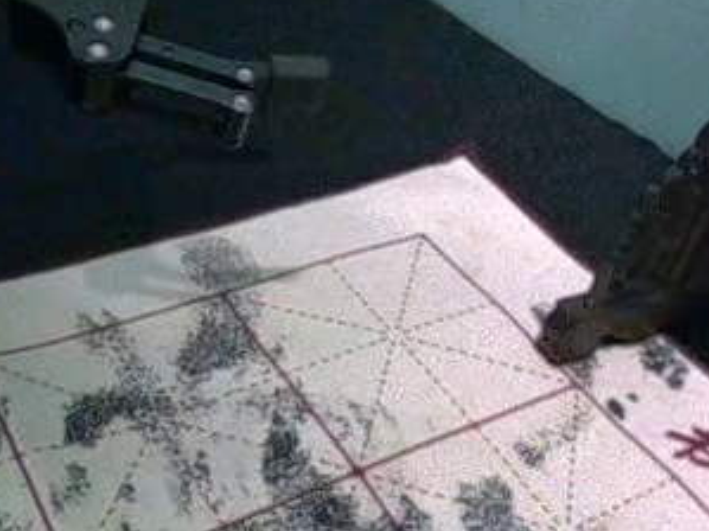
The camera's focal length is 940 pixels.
Need depth of the spot at pixel (446, 88) from the camera. (Unit: m) 0.517 m
Where along the depth axis is the spot at pixel (437, 472), counting from the camera, in m? 0.309 m
What's the camera's distance to the spot at pixel (354, 356), in m? 0.347 m
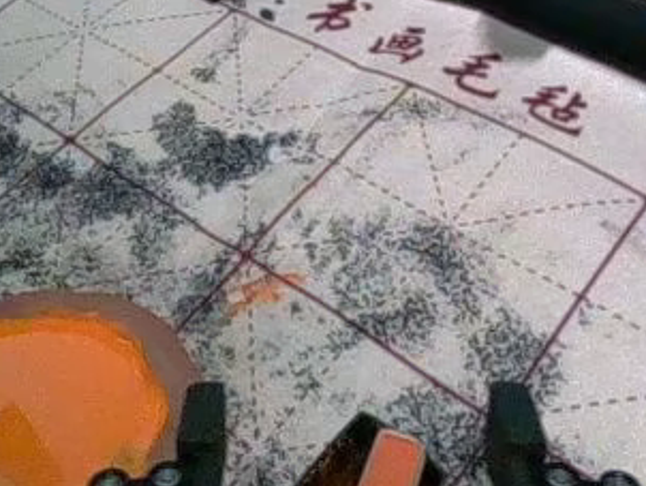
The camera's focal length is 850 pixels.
Need depth of the spot at pixel (523, 236) from the camera. (Unit: m) 0.283 m
Where along the depth axis is the block at pixel (388, 480), counting from the camera, in m? 0.193 m
What's the camera's distance to the spot at pixel (50, 399), in m? 0.248 m
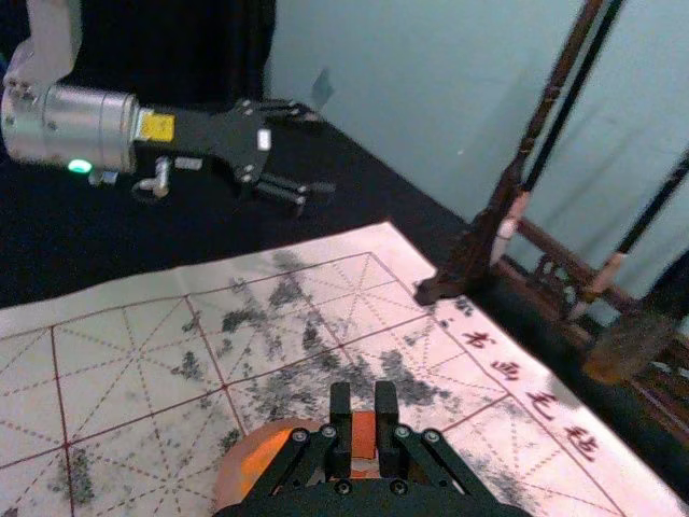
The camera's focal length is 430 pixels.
Need depth of the dish at pixel (234, 464) from the camera. (Unit: m) 0.247 m
Where along the depth axis is the block at pixel (365, 434), counting from the camera, in m? 0.147 m
What's the camera's distance to the spot at pixel (371, 72), in m? 0.630 m
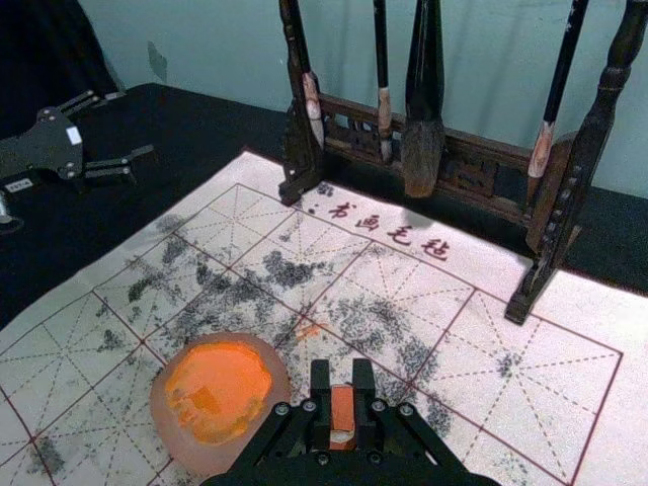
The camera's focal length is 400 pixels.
Need depth of the block at pixel (343, 410) from the camera. (Unit: m) 0.147 m
Where along the depth axis is the spot at pixel (521, 402), counting from the camera, in m? 0.249 m
What's the camera's distance to the spot at pixel (85, 368), in m? 0.327 m
